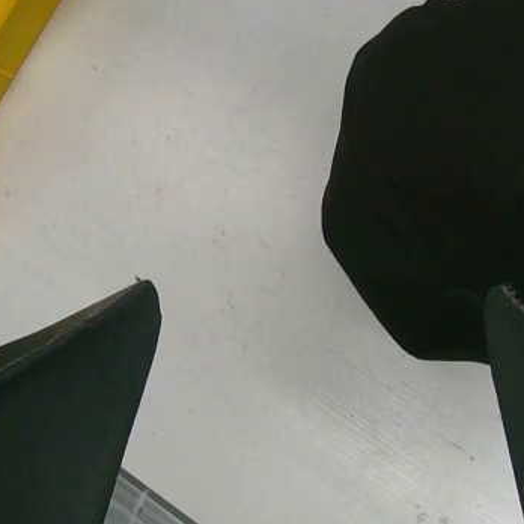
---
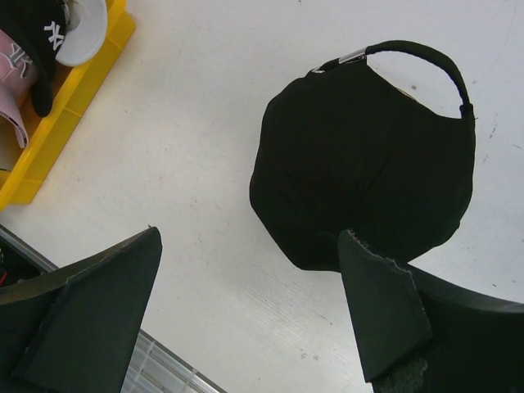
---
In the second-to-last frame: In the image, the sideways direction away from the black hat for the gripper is left.
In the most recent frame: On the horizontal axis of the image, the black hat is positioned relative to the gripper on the right.
